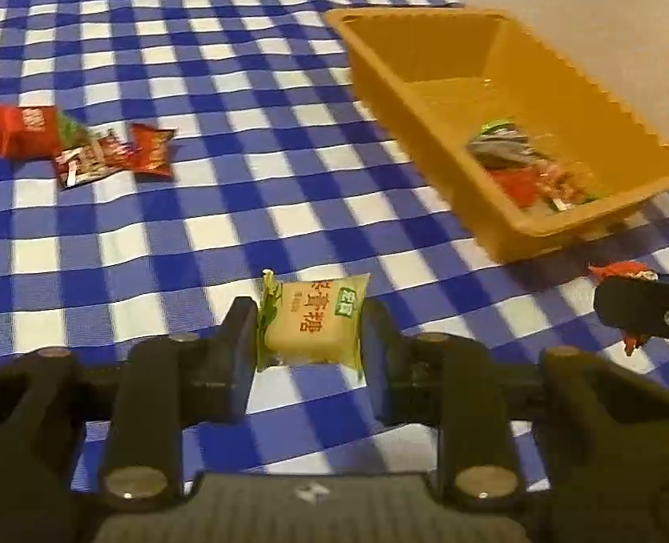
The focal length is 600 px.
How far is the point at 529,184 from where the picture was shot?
14.85 inches

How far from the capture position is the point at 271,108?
18.41 inches

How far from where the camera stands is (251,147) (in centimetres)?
42.8

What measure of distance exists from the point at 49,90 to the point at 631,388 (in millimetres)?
474

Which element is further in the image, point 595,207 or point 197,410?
point 595,207

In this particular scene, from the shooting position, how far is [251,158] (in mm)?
420

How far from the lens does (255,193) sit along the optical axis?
398mm

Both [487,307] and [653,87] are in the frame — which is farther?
[653,87]

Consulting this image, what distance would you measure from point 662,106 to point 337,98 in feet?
1.024

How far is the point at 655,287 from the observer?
0.176 m

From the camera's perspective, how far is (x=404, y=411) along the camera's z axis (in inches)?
4.02

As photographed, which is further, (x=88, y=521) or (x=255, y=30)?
(x=255, y=30)

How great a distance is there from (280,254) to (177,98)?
180 millimetres

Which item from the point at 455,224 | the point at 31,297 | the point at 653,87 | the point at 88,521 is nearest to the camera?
the point at 88,521

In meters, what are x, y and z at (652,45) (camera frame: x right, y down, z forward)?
(0.307, -0.202, 0.482)

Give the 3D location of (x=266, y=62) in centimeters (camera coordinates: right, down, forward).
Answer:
(-6.1, -18.7, 51.4)

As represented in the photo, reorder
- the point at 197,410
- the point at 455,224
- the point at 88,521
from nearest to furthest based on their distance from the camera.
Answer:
1. the point at 88,521
2. the point at 197,410
3. the point at 455,224

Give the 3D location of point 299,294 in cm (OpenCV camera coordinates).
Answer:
(-0.9, 0.6, 15.7)

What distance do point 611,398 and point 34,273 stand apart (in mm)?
316

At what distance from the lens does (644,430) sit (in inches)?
2.78

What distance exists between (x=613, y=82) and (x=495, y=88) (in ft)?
0.413

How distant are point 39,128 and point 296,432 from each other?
10.41 inches

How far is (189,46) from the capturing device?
0.514 meters
